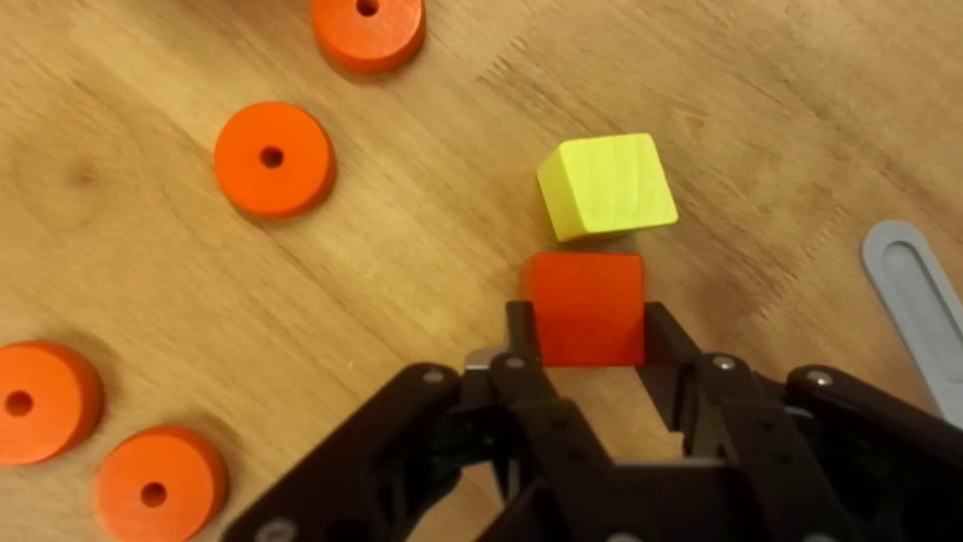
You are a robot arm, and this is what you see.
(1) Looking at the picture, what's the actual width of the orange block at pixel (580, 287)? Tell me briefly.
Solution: Edge to edge, the orange block at pixel (580, 287) spans 1.3 in.
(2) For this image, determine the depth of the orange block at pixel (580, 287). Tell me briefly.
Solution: The orange block at pixel (580, 287) has a depth from the camera of 6.4 in.
